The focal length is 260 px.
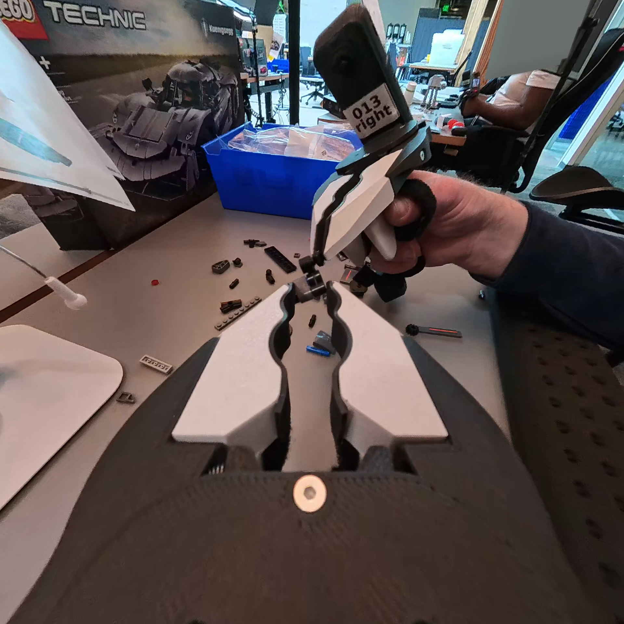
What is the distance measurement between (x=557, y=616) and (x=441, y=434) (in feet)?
0.097

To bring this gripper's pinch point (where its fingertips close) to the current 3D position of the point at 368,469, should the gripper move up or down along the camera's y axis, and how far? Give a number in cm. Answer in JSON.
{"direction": "down", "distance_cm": 4.9}

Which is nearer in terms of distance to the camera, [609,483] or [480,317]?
[609,483]

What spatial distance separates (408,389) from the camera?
0.074m

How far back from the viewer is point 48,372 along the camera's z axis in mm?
235

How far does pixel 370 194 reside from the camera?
159mm

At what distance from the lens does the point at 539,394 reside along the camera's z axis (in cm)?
22.3

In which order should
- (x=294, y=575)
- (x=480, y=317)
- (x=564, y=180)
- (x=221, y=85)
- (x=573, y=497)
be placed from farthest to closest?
(x=221, y=85) > (x=564, y=180) > (x=480, y=317) > (x=573, y=497) > (x=294, y=575)

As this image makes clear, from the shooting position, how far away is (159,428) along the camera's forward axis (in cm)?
6.4

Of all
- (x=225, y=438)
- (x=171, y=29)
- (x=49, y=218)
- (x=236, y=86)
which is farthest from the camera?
(x=236, y=86)

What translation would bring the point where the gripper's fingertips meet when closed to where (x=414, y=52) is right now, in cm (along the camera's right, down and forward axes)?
(191.0, -483.5, 474.1)

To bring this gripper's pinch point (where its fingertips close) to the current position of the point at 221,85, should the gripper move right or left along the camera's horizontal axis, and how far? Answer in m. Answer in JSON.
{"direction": "left", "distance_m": 0.162}

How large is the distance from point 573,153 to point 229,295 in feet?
14.604

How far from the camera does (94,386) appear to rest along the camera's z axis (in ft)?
0.749

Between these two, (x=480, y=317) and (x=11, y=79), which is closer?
(x=11, y=79)

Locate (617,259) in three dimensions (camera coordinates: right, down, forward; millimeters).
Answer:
(279, -48, 239)

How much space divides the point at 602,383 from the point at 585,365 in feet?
0.061

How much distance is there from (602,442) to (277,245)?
0.399 m

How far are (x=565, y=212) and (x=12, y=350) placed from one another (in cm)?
71.7

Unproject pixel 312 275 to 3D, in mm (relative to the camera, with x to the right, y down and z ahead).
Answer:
(0, -21, 148)

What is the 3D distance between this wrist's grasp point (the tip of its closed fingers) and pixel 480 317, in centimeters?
26.1

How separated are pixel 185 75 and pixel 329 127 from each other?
0.253 metres

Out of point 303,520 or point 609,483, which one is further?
point 609,483

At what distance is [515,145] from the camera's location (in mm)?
1423

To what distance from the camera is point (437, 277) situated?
36.8cm

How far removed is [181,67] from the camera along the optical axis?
1.277 ft

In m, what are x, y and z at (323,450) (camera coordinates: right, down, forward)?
(0.009, 0.107, 0.203)
